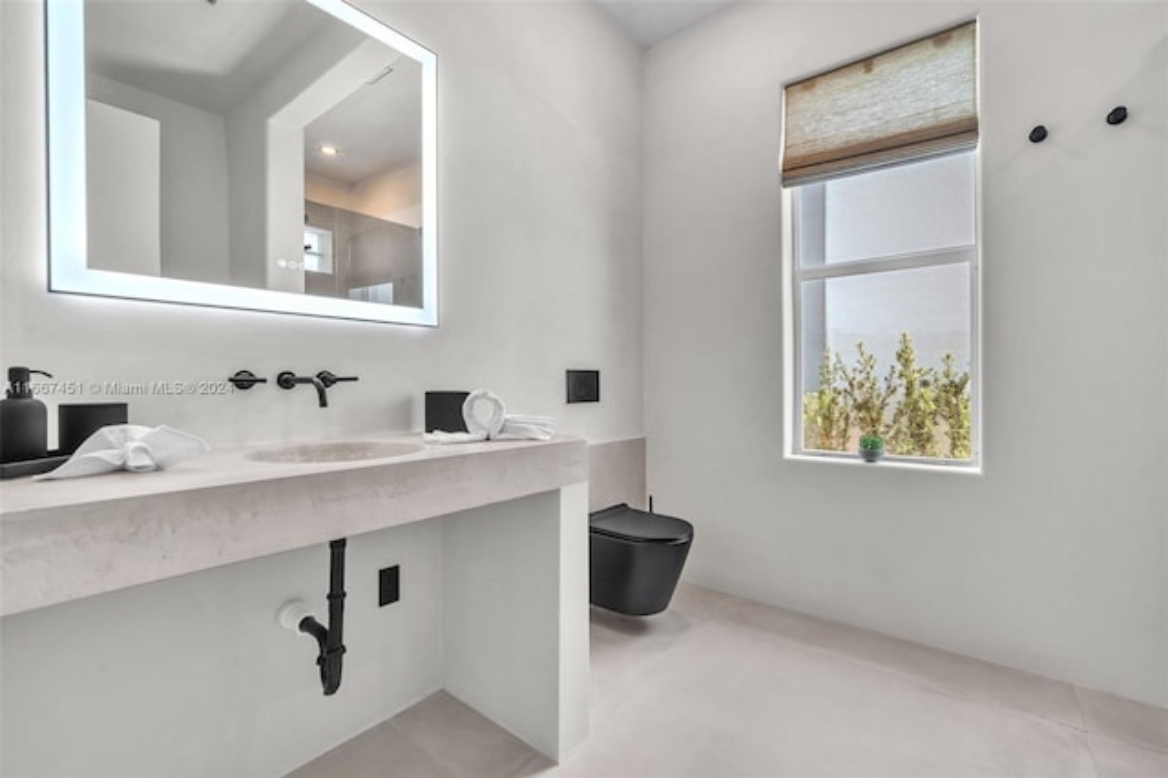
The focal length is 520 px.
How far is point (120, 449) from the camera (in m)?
0.906
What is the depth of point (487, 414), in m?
1.442
